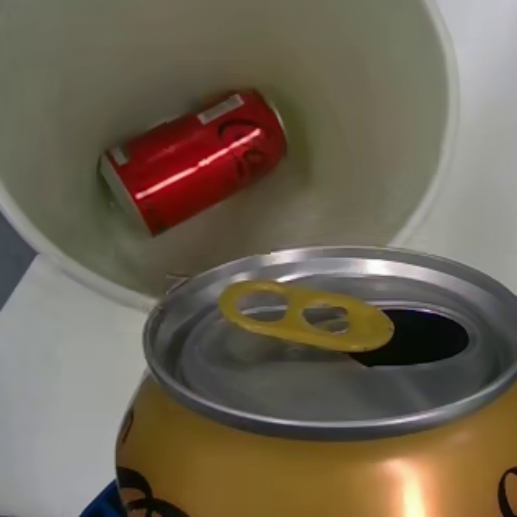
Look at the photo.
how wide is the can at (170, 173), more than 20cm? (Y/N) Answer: N
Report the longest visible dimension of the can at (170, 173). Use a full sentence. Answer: The length of the can at (170, 173) is about 12.4cm.
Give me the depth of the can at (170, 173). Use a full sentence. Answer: The distance between the lens and the can at (170, 173) is 42.2cm.
